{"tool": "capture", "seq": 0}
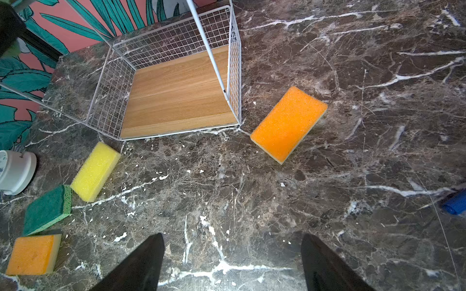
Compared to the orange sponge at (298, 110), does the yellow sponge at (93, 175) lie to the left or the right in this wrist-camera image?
left
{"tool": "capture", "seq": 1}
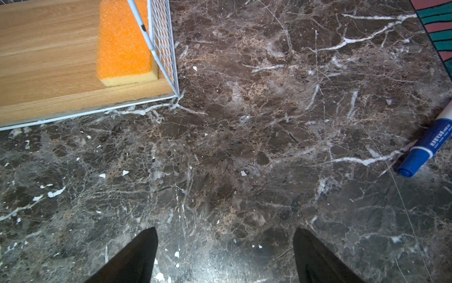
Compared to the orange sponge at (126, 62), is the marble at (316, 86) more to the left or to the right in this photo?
right
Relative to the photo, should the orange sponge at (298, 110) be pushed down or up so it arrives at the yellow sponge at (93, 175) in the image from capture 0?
down
